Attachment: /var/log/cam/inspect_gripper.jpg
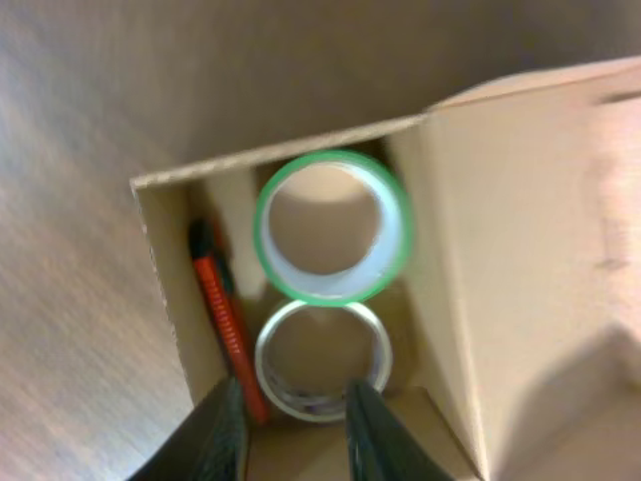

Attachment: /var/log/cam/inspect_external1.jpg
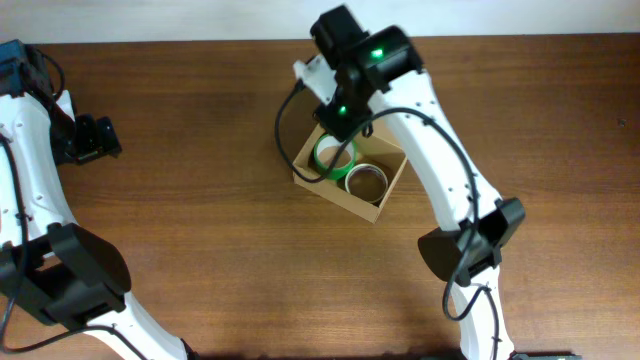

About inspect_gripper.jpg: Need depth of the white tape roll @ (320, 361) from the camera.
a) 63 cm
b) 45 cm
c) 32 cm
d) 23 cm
c) 32 cm
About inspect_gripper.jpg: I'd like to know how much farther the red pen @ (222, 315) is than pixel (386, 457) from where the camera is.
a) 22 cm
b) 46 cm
a) 22 cm
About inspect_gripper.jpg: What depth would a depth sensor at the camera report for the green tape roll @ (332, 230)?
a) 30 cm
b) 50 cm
a) 30 cm
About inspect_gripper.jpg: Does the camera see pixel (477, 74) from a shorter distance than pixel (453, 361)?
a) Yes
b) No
b) No
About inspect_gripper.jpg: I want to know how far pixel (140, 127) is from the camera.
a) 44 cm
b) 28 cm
b) 28 cm
